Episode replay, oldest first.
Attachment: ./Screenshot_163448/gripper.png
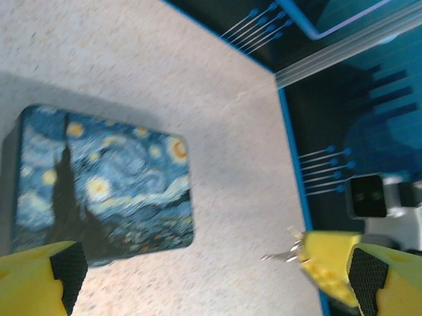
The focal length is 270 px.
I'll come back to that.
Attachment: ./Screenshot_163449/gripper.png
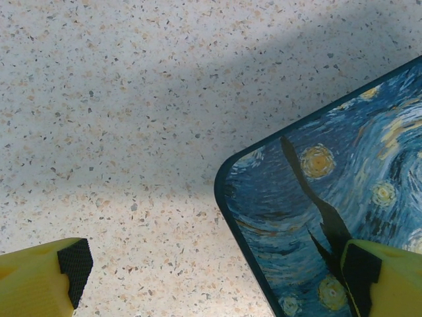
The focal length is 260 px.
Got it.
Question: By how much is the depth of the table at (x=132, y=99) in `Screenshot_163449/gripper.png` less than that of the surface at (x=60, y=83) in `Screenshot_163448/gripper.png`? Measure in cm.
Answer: 13.3 cm

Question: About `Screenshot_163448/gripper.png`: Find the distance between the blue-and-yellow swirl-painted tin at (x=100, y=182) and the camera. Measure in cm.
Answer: 23.7 cm

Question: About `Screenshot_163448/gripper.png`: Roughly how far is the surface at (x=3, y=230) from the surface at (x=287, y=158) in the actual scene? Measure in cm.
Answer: 63.6 cm

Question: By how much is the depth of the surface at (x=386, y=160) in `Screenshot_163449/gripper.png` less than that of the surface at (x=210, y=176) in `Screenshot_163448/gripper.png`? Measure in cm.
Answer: 35.3 cm

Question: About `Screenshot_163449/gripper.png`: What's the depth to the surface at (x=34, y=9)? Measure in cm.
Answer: 18.5 cm

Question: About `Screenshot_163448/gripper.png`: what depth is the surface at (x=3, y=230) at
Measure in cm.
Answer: 20.5 cm

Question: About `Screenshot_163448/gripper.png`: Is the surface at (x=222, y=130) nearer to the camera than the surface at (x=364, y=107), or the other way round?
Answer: The surface at (x=222, y=130)

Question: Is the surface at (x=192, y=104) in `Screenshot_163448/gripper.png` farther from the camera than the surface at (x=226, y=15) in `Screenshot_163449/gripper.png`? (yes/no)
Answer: Yes

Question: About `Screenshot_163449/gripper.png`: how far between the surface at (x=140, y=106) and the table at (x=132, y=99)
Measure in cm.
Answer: 0.8 cm

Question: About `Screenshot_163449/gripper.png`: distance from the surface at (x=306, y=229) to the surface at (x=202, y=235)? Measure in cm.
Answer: 7.6 cm

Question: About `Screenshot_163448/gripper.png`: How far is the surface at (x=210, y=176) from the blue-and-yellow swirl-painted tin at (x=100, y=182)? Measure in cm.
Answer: 24.7 cm

